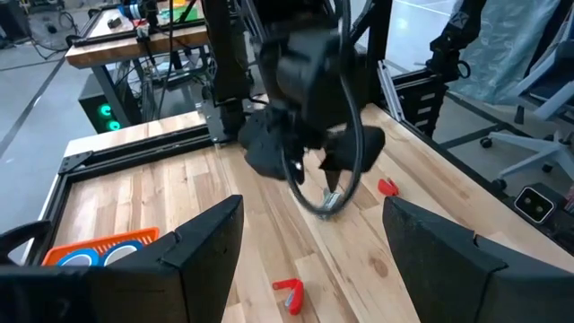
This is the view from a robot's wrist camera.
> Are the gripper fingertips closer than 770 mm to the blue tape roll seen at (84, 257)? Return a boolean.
True
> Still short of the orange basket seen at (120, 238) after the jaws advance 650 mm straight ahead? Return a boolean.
False
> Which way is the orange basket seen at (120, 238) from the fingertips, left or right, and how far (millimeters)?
left 257
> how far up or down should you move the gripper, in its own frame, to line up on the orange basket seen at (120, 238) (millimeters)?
down 190
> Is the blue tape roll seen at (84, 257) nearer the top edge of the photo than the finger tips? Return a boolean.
False
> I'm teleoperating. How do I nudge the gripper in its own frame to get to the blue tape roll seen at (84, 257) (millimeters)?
left 296, down 204 and forward 235
